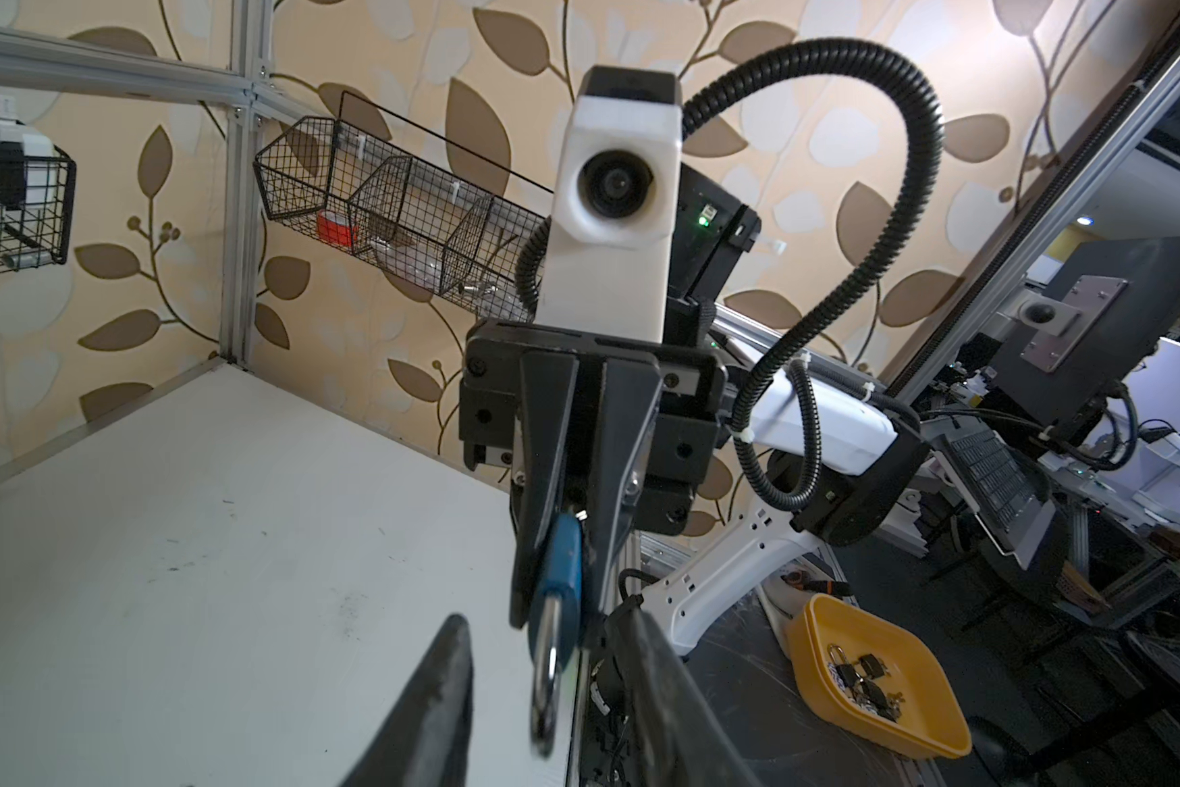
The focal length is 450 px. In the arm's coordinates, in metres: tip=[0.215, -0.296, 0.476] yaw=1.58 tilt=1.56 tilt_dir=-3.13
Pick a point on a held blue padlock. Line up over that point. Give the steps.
Held blue padlock: pixel (561, 559)
Where the gripper would land: (548, 642)
Gap right in the image ≈ 0.001 m
Gap up in the image ≈ 0.014 m
Image right, in the arm's axes = (cos(yaw), sin(yaw)) = (cos(1.58), sin(1.58)) = (-0.009, 1.000)
Image up, in the arm's axes = (-sin(yaw), cos(yaw)) = (-1.000, -0.009)
Move = gap right × image right + gap up × image up = 0.001 × (-0.009, 1.000) + 0.014 × (-1.000, -0.009) = (-0.014, 0.001) m
Target = tip + move = (0.215, -0.296) + (-0.014, 0.001) = (0.201, -0.295) m
Distance to move = √((-0.014)² + 0.001²) = 0.014 m
Lined up before the move (within 0.02 m)? 0.014 < 0.02, so yes
